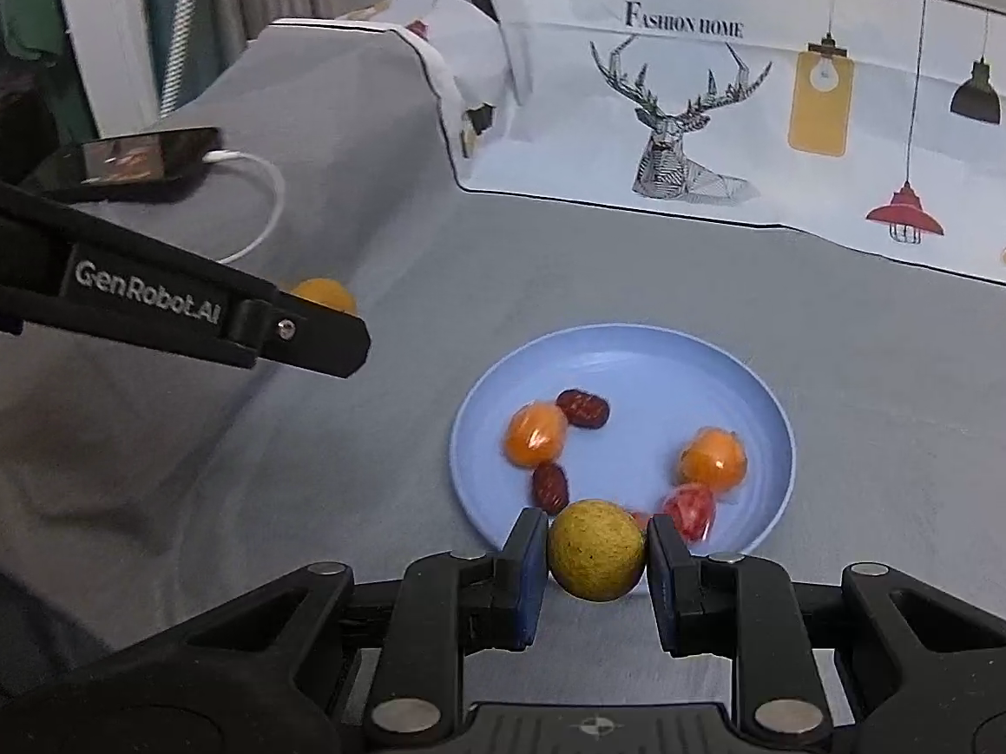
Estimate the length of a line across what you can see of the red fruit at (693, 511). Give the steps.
Physical span ≈ 2.7 cm
Edge pixels: (673, 491), (710, 528)
Span in the image = √((710 − 673)² + (528 − 491)²) = 52 px
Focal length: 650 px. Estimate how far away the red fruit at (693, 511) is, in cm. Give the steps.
Depth = focal length × physical span / span in the image = 650 × 2.7 / 52 = 33.8 cm
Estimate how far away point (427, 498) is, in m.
0.366
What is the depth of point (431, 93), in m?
0.546
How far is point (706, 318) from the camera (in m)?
0.481
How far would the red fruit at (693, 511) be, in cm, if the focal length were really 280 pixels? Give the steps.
Depth = focal length × physical span / span in the image = 280 × 2.7 / 52 = 14.5 cm
